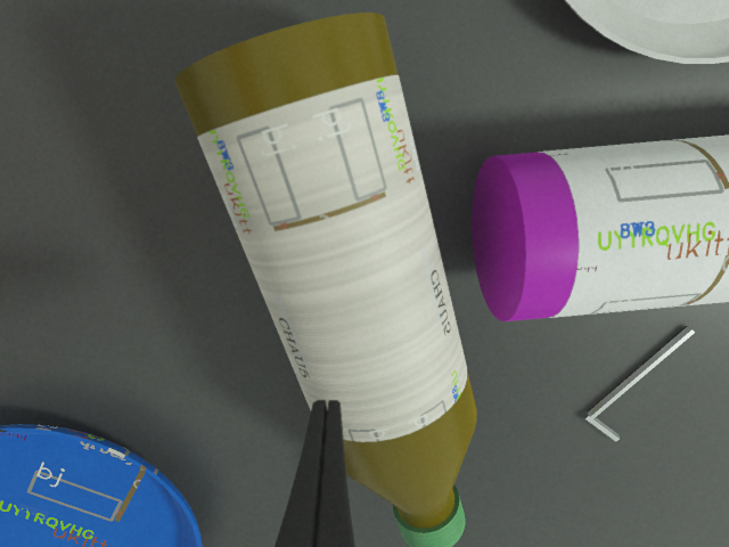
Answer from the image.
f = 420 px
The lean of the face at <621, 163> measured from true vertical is 29 deg.
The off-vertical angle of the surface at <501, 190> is 0 deg.
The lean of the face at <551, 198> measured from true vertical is 50 deg.
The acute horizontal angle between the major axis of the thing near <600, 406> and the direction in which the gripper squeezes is 51 deg.
